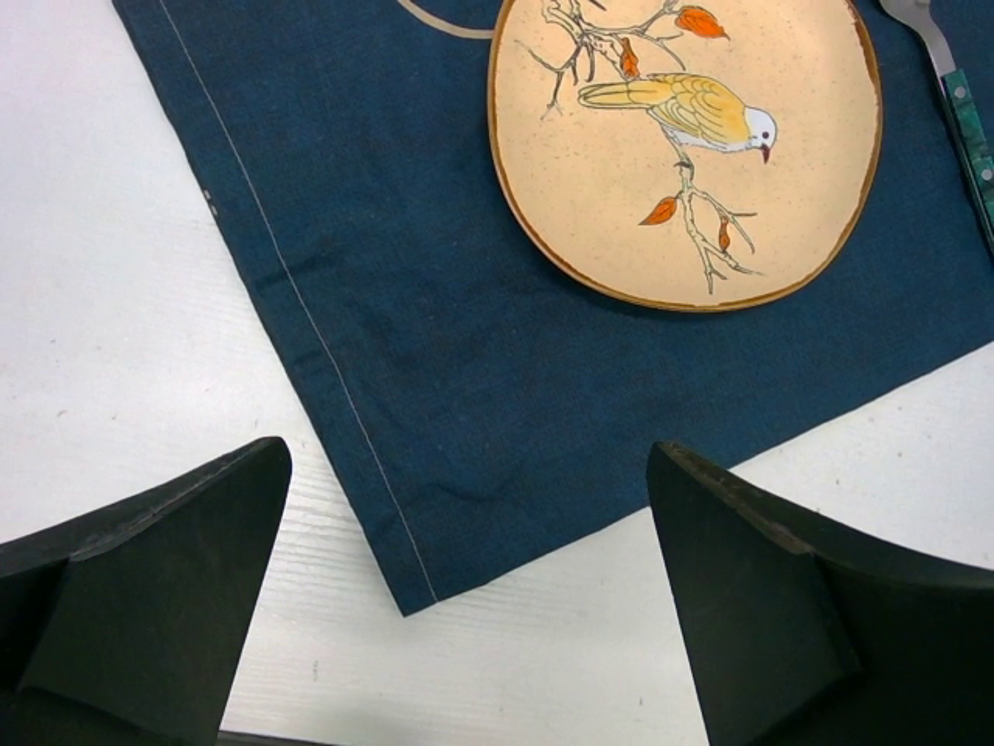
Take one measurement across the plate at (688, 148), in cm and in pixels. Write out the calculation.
Physical size ≈ 19.0 cm
Edge pixels: (494, 155), (878, 155)
Size in the image = 878 − 494 = 384 px
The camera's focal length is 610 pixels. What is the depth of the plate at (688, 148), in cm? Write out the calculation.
Depth = focal length × physical size / size in the image = 610 × 19.0 / 384 = 30.2 cm
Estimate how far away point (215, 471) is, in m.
0.117
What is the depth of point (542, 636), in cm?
30.4
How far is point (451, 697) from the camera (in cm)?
29.9
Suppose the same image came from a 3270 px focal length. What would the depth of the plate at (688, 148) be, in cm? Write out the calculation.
Depth = focal length × physical size / size in the image = 3270 × 19.0 / 384 = 161.8 cm
